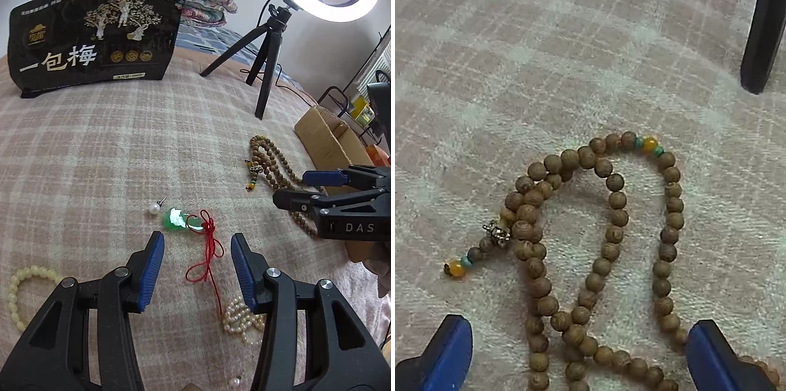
* **the spot at (699, 339) distance from the spot at (453, 264) (cm):** 8.8
* **real distance the spot at (480, 260) to the spot at (687, 173) (cm):** 8.7
* **less depth (the spot at (687, 173) vs the spot at (453, 264)):** spot at (453, 264)
* **the spot at (681, 131) camera range (cm):** 16.6
* **the spot at (566, 100) camera depth (cm):** 17.2
